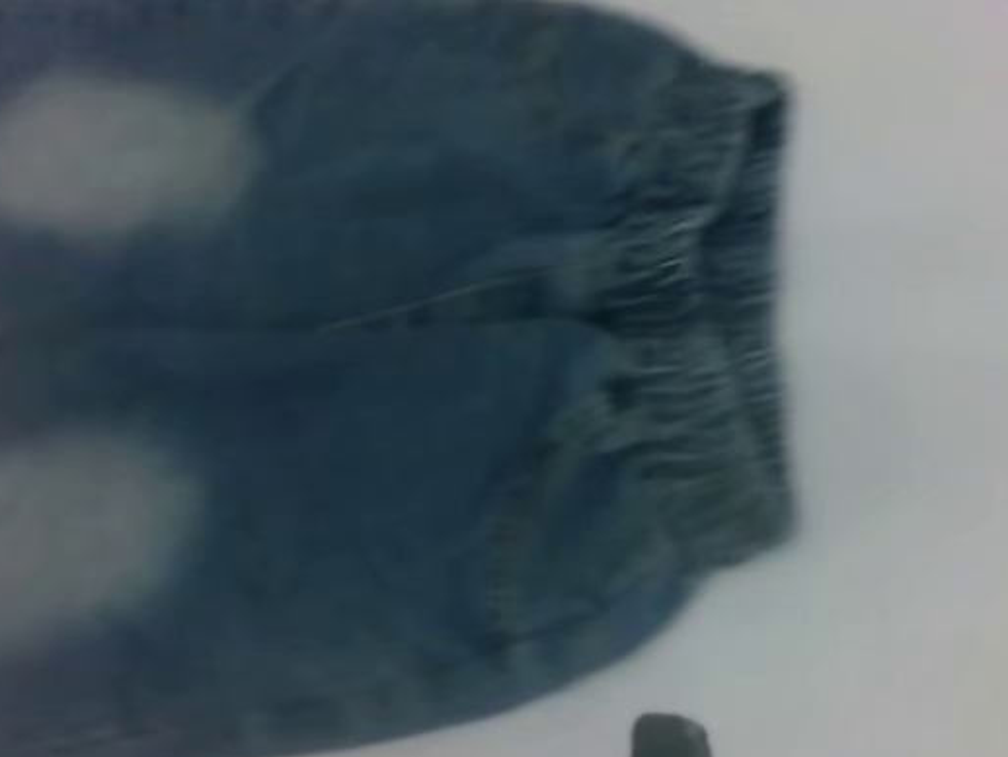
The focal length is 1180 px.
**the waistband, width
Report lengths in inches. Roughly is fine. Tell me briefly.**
Probably around 3 in.

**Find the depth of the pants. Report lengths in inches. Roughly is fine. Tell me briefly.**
Approximately 21 in.

